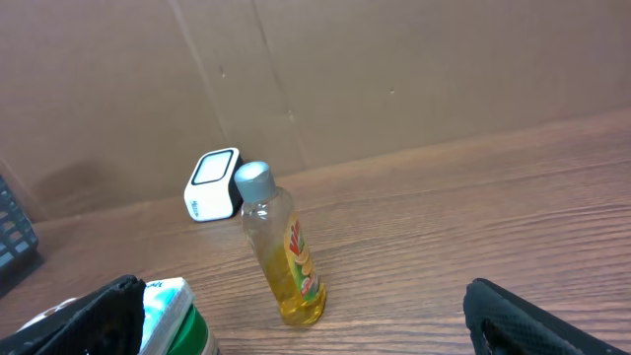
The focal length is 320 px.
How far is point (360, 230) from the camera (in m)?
0.43
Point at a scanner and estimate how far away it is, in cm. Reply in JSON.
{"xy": [212, 184], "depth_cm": 55.1}
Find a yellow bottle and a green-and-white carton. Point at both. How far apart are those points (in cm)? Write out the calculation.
Yellow bottle: at (281, 257), depth ~ 28.8 cm
Green-and-white carton: at (173, 316), depth ~ 23.3 cm
Gap in the image plane ~ 8.0 cm
Depth gap = 28.8 - 23.3 = 5.5 cm
Total distance = sqrt(gap in the image plane**2 + depth gap**2) = sqrt(8.0**2 + 5.5**2) = 9.7 cm
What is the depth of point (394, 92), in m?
0.56
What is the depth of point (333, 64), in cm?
55.6
